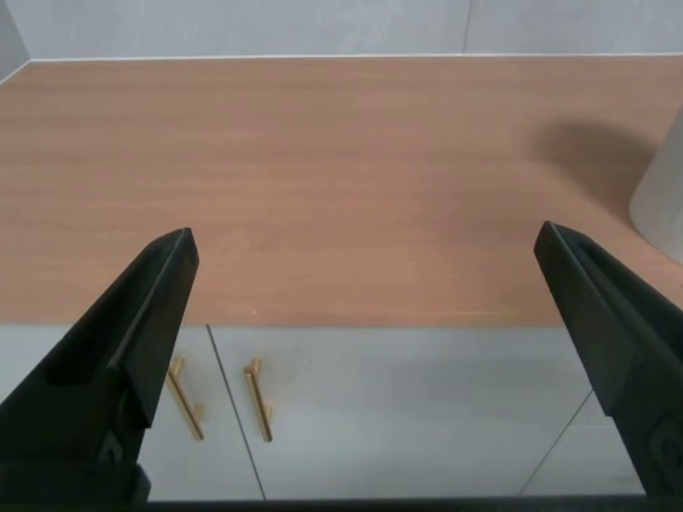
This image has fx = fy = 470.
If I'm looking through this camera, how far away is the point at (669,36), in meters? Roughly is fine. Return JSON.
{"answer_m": 0.82}
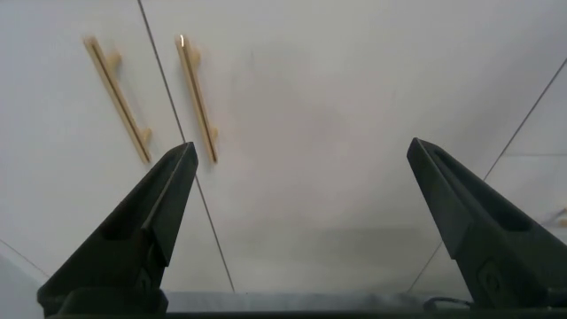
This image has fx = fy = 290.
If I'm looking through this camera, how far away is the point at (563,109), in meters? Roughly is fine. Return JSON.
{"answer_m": 0.32}
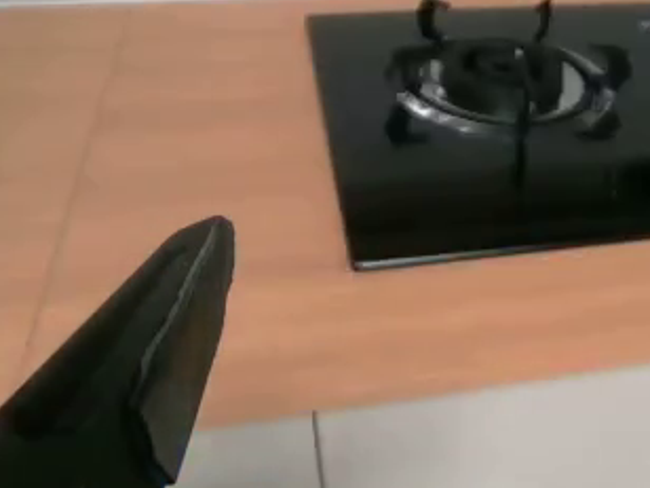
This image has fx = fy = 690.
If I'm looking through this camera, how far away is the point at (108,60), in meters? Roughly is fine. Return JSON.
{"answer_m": 0.72}
